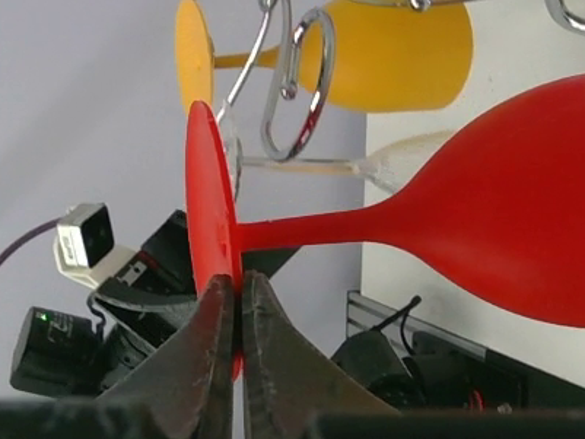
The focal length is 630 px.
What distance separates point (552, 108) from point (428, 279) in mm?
610

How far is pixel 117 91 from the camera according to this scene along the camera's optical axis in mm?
847

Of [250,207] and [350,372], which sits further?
[250,207]

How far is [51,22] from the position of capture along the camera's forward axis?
0.81 metres

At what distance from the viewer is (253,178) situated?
3.007ft

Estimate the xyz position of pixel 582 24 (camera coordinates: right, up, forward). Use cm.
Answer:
(16.9, 11.5, 37.8)

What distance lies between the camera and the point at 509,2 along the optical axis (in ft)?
2.05

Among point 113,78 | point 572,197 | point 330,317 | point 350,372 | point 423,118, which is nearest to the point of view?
point 572,197

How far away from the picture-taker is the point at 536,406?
1.942ft

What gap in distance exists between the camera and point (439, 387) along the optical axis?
0.65 m

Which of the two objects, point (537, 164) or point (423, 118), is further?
point (423, 118)

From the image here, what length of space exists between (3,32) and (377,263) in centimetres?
59.1

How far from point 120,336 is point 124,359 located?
2.0cm

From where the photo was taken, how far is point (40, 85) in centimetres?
81.3

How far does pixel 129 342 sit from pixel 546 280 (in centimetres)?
39.8

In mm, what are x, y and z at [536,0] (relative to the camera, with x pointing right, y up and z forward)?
(223, 202, 588)

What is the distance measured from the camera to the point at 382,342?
2.146 feet

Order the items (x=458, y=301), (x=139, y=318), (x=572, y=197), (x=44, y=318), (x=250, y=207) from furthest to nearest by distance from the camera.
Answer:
(x=250, y=207) → (x=458, y=301) → (x=44, y=318) → (x=139, y=318) → (x=572, y=197)

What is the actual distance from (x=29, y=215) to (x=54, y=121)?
131mm

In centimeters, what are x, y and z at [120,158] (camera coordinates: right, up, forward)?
(-24.1, 8.5, 85.9)

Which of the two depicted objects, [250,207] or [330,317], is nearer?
[250,207]

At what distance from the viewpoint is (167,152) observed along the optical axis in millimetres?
879

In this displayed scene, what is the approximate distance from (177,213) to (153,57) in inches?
15.23
